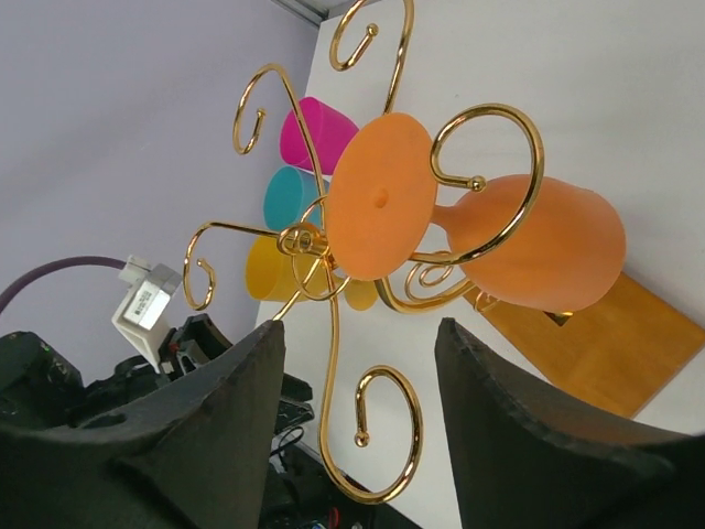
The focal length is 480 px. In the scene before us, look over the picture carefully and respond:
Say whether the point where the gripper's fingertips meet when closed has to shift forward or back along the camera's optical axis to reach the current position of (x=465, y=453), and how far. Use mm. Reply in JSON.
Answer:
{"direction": "back", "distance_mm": 44}

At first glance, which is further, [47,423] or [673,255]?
[673,255]

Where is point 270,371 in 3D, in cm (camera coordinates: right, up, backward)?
(-2.1, -2.8, -12.3)

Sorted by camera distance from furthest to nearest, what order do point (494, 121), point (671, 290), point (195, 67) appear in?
point (195, 67)
point (494, 121)
point (671, 290)

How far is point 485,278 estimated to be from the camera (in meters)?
0.27

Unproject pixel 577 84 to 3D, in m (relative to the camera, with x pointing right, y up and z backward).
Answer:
(0.240, 0.191, -0.497)

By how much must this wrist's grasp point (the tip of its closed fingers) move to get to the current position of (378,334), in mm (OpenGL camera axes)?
(33, -77, -503)

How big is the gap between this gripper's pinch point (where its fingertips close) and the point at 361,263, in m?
0.08

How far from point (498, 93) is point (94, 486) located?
1.977 feet

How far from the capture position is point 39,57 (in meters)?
0.64

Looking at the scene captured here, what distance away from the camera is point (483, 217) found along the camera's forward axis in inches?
10.02

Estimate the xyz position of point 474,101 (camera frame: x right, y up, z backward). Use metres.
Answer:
(0.153, 0.204, -0.593)

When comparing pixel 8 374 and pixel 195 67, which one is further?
pixel 195 67

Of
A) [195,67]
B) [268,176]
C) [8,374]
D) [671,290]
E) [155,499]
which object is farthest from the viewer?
[268,176]

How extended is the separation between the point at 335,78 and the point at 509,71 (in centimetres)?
34.3

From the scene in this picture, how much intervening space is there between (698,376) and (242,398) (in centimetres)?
42.5

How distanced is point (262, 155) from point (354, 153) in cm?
66.7

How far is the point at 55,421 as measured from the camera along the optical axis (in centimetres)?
34.6

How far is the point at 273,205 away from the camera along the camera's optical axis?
59.0 cm

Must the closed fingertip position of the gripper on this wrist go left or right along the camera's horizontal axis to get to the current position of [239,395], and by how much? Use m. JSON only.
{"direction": "left", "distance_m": 0.025}

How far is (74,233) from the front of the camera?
27.40 inches

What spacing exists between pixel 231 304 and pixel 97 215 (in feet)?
0.89

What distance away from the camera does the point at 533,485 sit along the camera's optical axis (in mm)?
64

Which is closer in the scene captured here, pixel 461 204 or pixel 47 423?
pixel 461 204

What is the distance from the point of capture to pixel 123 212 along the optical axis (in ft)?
2.41

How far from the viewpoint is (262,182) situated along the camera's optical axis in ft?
2.88

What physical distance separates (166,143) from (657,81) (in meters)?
0.67
